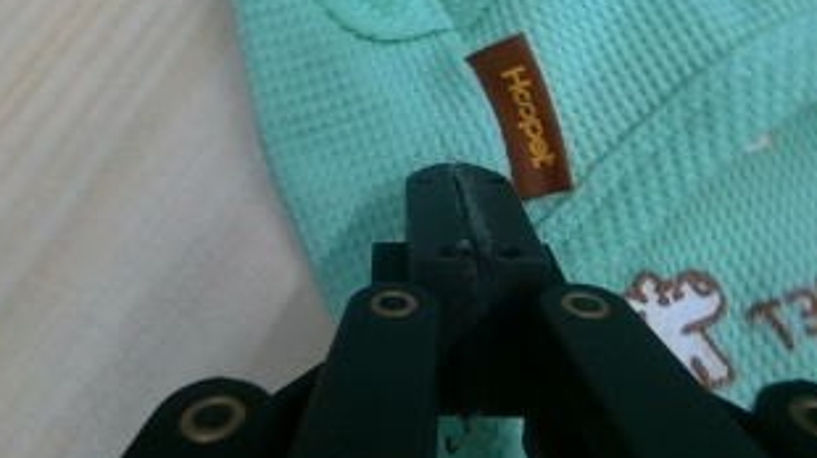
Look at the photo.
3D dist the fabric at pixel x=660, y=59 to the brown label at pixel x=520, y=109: 2.6 centimeters
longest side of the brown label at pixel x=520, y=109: 2.8 centimeters
